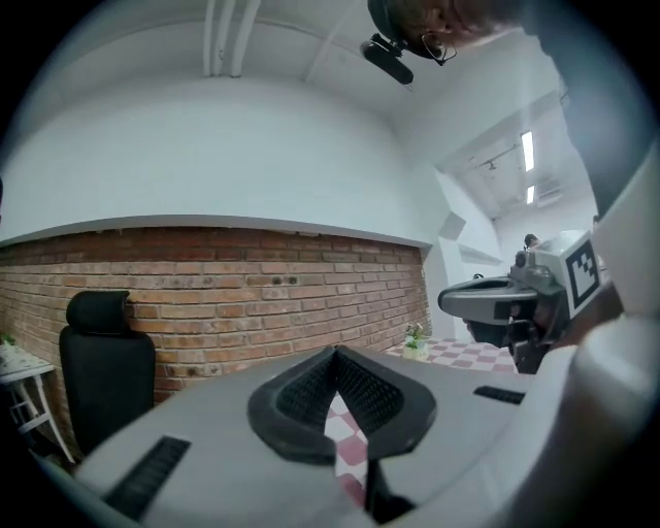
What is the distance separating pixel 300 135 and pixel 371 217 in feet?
2.137

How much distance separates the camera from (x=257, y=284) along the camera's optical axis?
0.625 metres

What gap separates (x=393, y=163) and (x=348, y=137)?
46.8 cm

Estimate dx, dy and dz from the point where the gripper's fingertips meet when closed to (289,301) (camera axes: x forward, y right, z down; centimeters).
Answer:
(56.2, -20.5, 10.1)

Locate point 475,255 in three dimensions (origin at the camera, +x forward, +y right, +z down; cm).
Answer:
(195.2, 226.4, -19.1)

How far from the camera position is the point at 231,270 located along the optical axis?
0.586 meters

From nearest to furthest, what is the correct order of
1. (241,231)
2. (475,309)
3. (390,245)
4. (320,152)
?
(475,309) < (241,231) < (320,152) < (390,245)

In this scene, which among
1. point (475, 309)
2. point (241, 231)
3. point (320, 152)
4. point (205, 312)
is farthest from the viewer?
point (320, 152)

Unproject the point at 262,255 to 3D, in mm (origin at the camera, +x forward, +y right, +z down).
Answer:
(661, -319, -54)

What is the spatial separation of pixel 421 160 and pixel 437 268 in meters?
0.992

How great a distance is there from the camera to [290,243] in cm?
73.5

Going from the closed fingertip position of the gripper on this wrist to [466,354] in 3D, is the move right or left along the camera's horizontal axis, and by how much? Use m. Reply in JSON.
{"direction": "right", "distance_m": 0.616}

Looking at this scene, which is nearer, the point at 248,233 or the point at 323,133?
the point at 248,233

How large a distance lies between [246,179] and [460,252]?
7.382 ft

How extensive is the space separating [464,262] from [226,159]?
2.619 m

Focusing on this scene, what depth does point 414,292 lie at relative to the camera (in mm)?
1091

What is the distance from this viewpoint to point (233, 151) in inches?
21.51

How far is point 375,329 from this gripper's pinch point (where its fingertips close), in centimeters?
84.3

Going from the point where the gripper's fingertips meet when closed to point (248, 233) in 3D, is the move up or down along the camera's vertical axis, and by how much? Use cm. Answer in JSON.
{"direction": "up", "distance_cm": 20.7}

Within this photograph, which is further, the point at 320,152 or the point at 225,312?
the point at 320,152

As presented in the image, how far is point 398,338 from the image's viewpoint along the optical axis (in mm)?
921

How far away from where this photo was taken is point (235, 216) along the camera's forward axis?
51.2cm

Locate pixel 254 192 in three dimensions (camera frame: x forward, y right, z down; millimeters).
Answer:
(561, -325, -308)

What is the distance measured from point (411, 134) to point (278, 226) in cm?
172.4

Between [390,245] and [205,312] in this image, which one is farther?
[390,245]

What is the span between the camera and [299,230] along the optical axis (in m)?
0.703

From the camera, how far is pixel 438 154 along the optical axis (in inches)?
40.81
